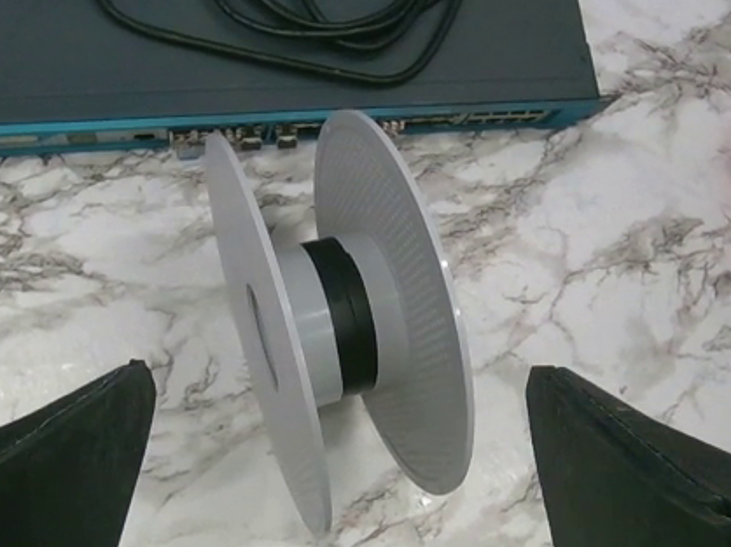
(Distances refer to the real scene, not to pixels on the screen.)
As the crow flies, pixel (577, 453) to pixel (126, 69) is 37.1cm.
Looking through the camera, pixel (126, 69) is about 40.5cm away.
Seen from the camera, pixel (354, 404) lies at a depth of 44.5cm.
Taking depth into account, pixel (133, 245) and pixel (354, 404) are 17.2cm apart.
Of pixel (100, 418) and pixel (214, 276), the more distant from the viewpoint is pixel (214, 276).
